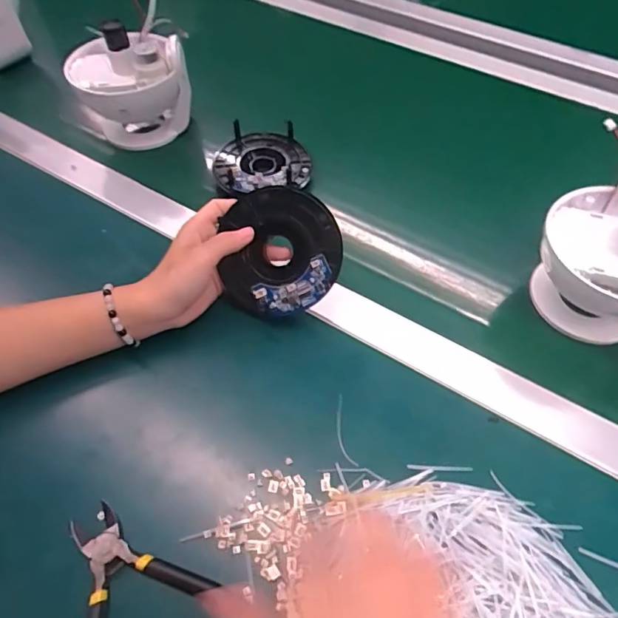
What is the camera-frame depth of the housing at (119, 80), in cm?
53.0
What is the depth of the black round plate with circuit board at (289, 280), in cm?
40.2
